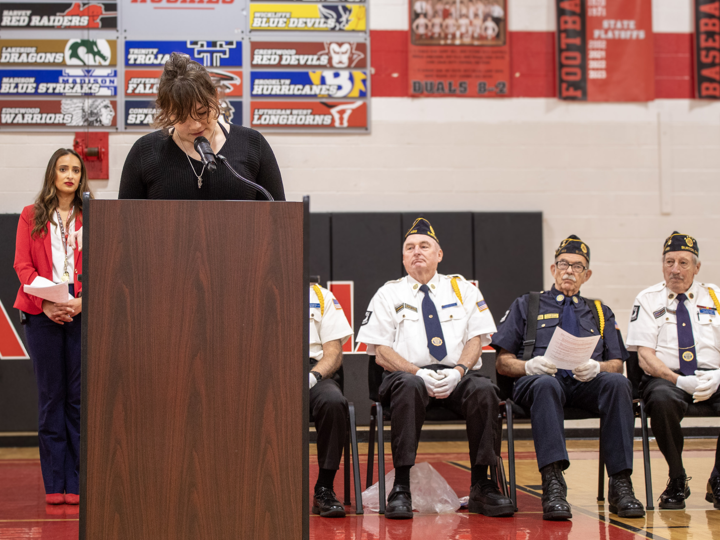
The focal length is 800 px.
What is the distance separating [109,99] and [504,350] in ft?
13.0

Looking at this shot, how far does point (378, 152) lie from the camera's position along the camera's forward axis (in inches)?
259

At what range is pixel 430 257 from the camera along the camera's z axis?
400cm

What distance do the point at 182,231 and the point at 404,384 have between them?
1.94m

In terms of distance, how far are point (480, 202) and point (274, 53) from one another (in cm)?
206

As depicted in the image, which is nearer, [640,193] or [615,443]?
[615,443]

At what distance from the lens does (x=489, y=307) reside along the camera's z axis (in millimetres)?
6457

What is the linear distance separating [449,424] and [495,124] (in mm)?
2472

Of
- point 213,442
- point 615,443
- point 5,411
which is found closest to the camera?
point 213,442

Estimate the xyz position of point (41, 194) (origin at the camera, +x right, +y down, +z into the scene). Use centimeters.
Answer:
(-148, -35, 367)

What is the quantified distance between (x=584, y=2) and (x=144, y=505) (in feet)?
20.2

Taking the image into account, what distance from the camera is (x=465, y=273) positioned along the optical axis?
6386mm

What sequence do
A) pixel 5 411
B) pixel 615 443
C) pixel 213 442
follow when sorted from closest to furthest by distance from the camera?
pixel 213 442, pixel 615 443, pixel 5 411

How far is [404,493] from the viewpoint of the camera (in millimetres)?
3445

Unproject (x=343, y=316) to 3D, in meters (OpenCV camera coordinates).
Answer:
(-0.08, 0.23, 3.90)

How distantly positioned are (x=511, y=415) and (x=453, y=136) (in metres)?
3.48

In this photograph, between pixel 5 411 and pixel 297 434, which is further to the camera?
pixel 5 411

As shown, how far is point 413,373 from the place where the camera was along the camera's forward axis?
3682 millimetres

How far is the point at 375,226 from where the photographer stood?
635cm

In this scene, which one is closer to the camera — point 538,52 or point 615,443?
point 615,443

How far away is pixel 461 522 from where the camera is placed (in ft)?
11.0

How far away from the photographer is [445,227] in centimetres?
643

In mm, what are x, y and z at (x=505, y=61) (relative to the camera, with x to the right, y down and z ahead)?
(1196, -1718, 6689)
